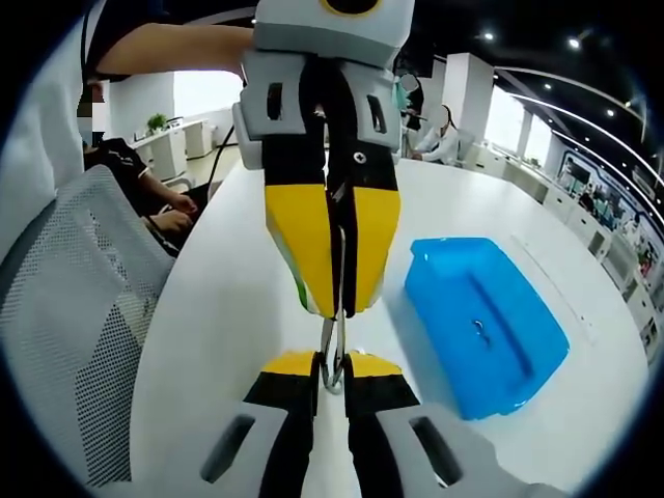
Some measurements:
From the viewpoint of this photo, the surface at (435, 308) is 6.4 in away.
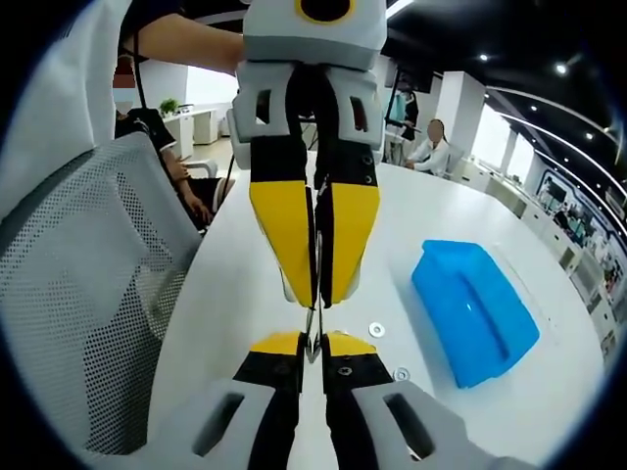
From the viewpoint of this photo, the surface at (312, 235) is 3.0 in away.
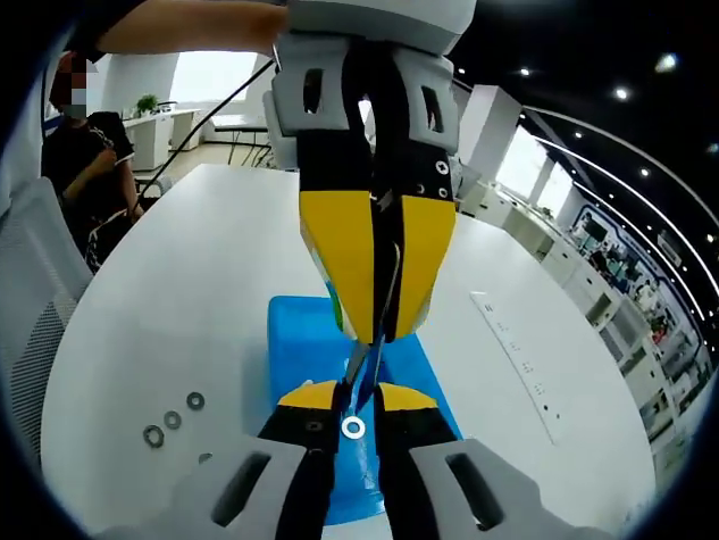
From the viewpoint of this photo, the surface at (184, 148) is 109.1 in away.
